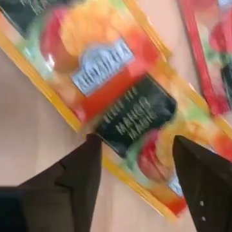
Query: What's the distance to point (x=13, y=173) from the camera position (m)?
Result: About 0.123 m.
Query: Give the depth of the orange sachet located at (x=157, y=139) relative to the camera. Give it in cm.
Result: About 11.3 cm.
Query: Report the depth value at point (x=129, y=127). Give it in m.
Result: About 0.110 m.
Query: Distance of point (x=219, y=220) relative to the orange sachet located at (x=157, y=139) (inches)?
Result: About 2.0 in.
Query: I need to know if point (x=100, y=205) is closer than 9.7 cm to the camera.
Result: Nope.
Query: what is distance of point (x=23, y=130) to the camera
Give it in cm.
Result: About 11.7 cm.
